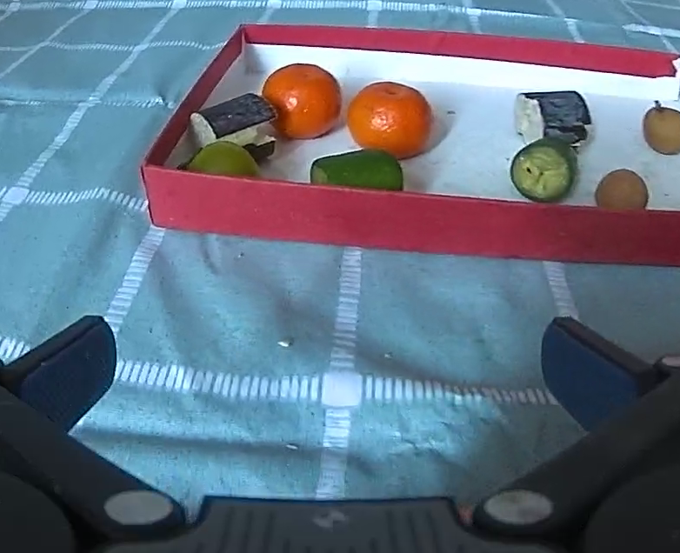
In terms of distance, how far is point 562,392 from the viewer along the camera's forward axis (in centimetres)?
12.7

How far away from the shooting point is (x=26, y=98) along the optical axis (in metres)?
0.396

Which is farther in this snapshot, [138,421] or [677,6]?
[677,6]

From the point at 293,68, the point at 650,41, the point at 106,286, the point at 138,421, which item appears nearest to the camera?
the point at 138,421

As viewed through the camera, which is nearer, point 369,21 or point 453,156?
point 453,156

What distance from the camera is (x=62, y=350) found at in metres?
0.117

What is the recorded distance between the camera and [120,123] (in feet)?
1.201

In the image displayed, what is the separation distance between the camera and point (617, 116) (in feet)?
1.249

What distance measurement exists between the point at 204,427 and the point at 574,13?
526 millimetres

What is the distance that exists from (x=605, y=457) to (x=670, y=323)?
20.2 centimetres

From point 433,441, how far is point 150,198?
16.2cm

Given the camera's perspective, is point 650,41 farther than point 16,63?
Yes

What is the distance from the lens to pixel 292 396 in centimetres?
22.1

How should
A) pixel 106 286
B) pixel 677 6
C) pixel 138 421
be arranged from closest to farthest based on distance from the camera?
pixel 138 421 < pixel 106 286 < pixel 677 6

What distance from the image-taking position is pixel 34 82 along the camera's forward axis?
410mm

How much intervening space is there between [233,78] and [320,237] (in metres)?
0.162

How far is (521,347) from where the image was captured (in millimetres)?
239

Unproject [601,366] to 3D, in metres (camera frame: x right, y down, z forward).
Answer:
(0.047, 0.018, 0.111)

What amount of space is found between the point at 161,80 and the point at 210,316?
0.231m

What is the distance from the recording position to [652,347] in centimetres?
23.7

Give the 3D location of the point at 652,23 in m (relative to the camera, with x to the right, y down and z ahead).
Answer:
(0.310, -0.236, 0.547)

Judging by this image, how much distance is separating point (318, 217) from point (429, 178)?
7.7 cm

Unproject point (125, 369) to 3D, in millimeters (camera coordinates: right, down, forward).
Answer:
(-77, 36, 227)
